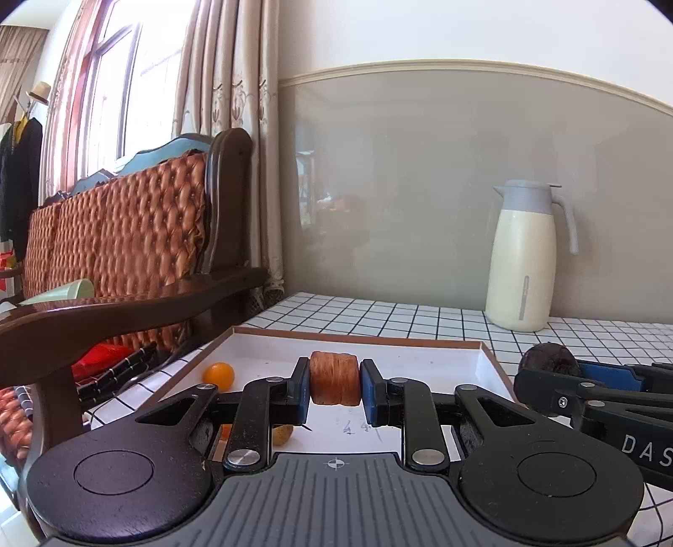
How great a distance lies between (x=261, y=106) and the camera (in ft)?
2.205

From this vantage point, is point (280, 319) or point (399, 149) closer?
point (280, 319)

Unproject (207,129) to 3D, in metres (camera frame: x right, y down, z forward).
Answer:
(-0.342, -0.426, 0.703)

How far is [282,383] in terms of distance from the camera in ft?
0.343

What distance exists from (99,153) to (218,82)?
4.246 feet

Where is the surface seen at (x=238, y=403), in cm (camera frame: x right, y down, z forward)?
(-3.0, 3.5, 8.9)

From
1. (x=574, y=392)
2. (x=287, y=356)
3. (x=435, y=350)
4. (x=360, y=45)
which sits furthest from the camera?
(x=360, y=45)

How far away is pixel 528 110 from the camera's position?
512 mm

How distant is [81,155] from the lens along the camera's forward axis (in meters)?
1.278

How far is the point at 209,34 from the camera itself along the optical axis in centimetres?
61.8

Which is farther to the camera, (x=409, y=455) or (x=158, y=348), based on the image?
(x=158, y=348)

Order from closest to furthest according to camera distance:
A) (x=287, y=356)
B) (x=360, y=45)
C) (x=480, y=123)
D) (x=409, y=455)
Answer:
(x=409, y=455) < (x=287, y=356) < (x=480, y=123) < (x=360, y=45)

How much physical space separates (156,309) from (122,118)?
129.3 cm

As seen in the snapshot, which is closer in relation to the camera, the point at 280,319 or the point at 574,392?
the point at 574,392

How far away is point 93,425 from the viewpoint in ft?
0.809

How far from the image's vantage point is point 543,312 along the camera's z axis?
488 mm

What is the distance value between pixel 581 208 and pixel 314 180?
0.632 metres

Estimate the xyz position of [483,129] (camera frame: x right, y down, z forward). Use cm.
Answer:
(31.9, -34.9, 56.4)

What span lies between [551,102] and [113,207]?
119.9 centimetres

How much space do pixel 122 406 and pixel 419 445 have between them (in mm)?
349

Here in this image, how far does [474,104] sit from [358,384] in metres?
0.687

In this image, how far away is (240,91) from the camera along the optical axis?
663mm

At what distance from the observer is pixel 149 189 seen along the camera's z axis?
681 millimetres
